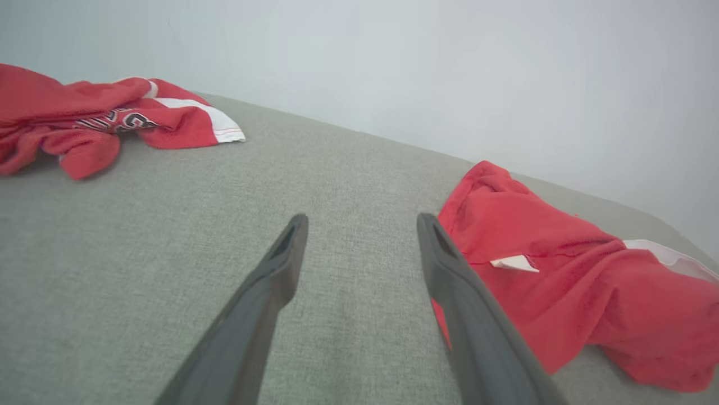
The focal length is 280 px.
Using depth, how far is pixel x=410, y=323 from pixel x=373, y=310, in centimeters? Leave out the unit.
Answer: 2.7
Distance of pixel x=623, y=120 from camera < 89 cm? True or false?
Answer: True.
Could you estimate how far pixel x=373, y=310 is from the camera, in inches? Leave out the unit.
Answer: 7.3
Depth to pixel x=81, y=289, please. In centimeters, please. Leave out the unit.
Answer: 15.0
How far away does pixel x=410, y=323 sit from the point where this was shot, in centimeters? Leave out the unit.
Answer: 18.6
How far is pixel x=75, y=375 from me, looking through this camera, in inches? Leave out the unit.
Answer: 4.8
